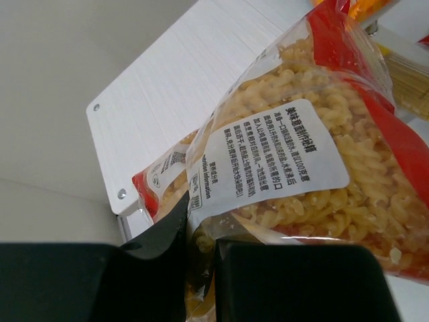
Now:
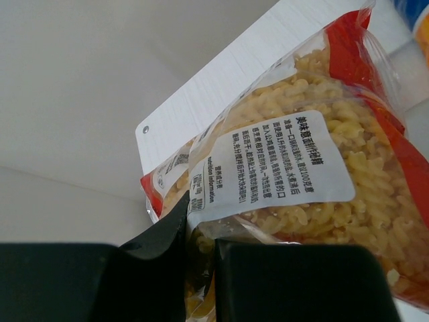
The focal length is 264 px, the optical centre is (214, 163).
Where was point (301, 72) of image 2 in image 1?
moved
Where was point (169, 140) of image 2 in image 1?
[119, 112]
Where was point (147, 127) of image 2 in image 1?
[98, 104]
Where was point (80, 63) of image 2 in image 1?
[25, 46]
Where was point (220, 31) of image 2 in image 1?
[165, 20]
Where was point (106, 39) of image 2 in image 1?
[52, 23]
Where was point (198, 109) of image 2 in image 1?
[145, 81]
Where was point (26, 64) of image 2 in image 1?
out of view
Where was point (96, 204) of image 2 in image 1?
[49, 204]
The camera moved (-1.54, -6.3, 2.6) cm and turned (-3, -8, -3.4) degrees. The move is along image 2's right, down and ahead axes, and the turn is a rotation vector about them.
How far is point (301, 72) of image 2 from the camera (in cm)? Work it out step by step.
In image 1: it moved, so can't triangulate
Depth ≈ 10.9 cm
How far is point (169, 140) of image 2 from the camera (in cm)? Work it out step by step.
In image 1: (119, 112)
Lens distortion: small
Without the rotation = (119, 112) rotated by (3, 8, 3.4) degrees = (161, 95)
Disparity in y = 95 − 140 = -45 px
Pixels from centre = 95 − 163 = -68 px
Depth = (focal length × move down − pixels from centre × move ahead) ÷ disparity = (264 × (-6.3) − (-68) × 2.6) ÷ (-45) = (-1663.2 − (-176.8)) ÷ (-45) = -1486.4 ÷ (-45) = 33.0 cm
